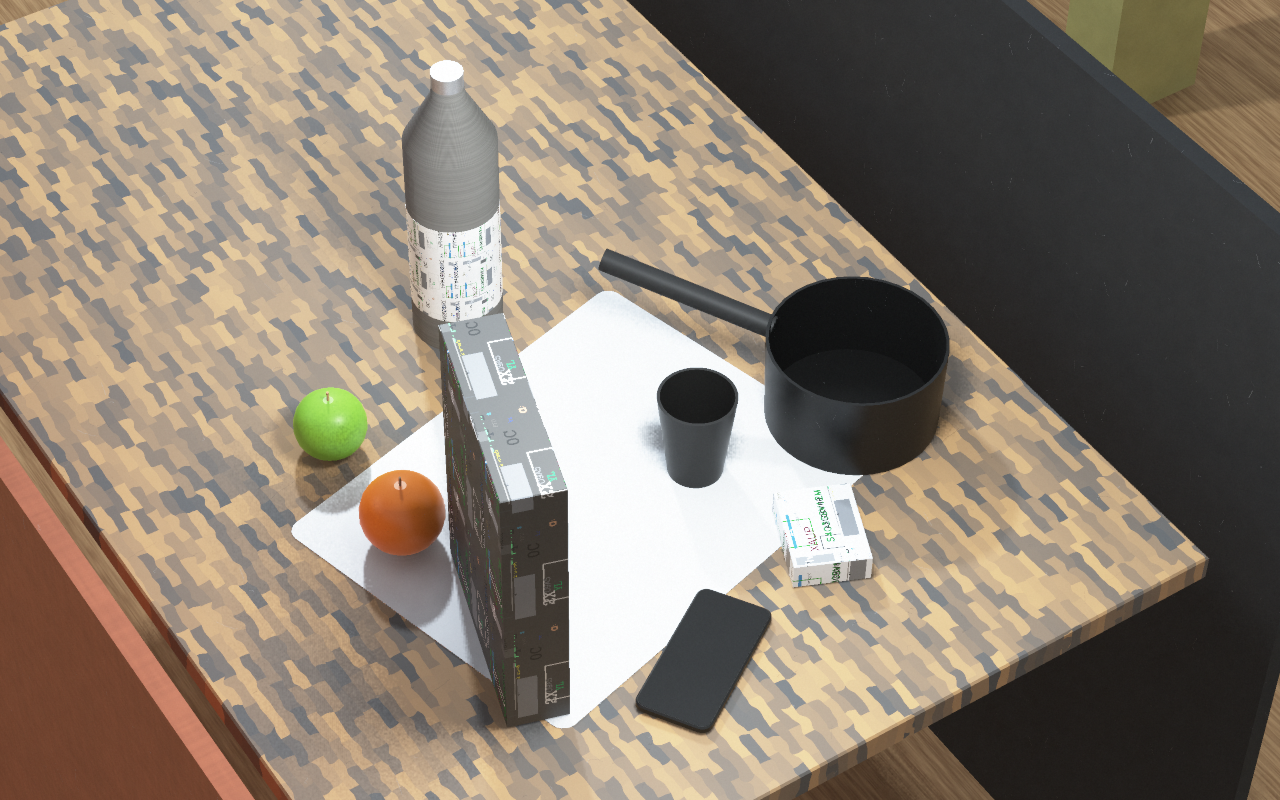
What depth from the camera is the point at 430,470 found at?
2760mm

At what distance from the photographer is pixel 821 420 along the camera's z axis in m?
2.717

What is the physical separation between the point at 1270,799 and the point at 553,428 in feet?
3.859

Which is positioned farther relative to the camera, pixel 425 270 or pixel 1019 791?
pixel 1019 791

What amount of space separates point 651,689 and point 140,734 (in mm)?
449

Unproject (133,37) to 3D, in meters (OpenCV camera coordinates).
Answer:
(-0.542, -0.388, 3.198)

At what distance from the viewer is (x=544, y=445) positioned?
2.390 m

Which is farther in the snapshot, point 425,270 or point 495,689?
point 425,270

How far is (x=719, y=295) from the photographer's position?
277.6 cm

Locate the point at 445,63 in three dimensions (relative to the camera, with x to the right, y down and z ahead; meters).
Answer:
(-0.175, -0.303, 2.686)

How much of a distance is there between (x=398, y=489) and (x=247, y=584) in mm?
161

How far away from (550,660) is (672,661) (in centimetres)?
13.8

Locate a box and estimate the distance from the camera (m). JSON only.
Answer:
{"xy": [506, 518], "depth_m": 2.362}

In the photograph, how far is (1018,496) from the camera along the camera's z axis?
2.746 metres

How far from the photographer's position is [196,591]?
2.656 metres

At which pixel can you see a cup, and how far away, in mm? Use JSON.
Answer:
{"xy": [696, 424], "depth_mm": 2674}

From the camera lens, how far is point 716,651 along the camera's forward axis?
2.602 meters

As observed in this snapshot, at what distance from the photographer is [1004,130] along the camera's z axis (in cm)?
291.1

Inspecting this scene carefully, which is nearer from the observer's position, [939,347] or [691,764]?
[691,764]
